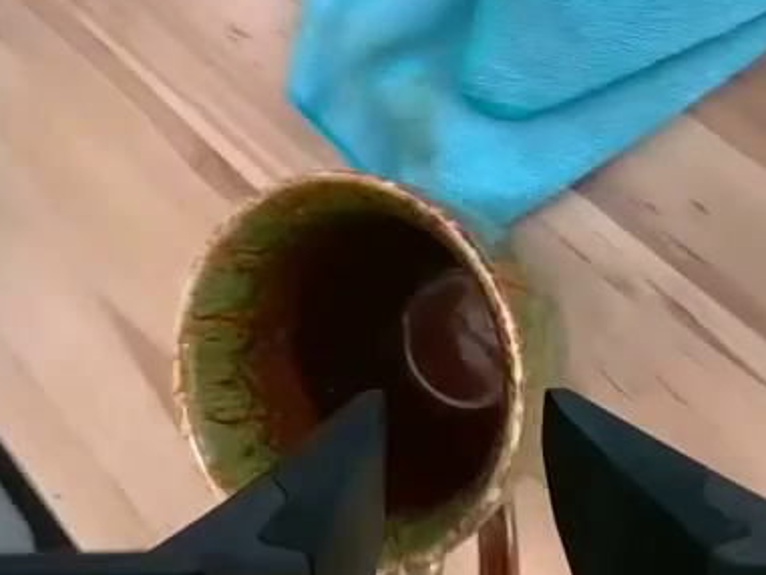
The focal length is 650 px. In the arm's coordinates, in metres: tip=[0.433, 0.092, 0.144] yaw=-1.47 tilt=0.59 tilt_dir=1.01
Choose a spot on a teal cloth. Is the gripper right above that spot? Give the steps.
Teal cloth: pixel (499, 55)
Going straight down, the gripper lands at: (532, 389)
Error right in the image: about -0.042 m
Error up in the image: about 0.110 m
Image right, in the arm's axes = (cos(yaw), sin(yaw)) = (cos(-1.47), sin(-1.47)) = (0.101, -0.995)
Image up, in the arm's axes = (-sin(yaw), cos(yaw)) = (0.995, 0.101)
Move = error right * image right + error up * image up = -0.042 * (0.101, -0.995) + 0.110 * (0.995, 0.101) = (0.105, 0.053) m
Target = tip + move = (0.433, 0.092) + (0.105, 0.053) = (0.538, 0.145) m
Length of the move = sqrt(0.105^2 + 0.053^2) = 0.118 m
Lined up (within 0.02 m)? 0.118 >= 0.02, so no
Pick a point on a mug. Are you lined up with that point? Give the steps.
Mug: pixel (360, 292)
Going straight down, the gripper lands at: (532, 389)
Error right in the image: about -0.087 m
Error up in the image: about 0.021 m
Image right, in the arm's axes = (cos(yaw), sin(yaw)) = (cos(-1.47), sin(-1.47)) = (0.101, -0.995)
Image up, in the arm's axes = (-sin(yaw), cos(yaw)) = (0.995, 0.101)
Move = error right * image right + error up * image up = -0.087 * (0.101, -0.995) + 0.021 * (0.995, 0.101) = (0.012, 0.089) m
Target = tip + move = (0.433, 0.092) + (0.012, 0.089) = (0.445, 0.181) m
Length of the move = sqrt(0.012^2 + 0.089^2) = 0.090 m
Lined up (within 0.02 m)? 0.090 >= 0.02, so no
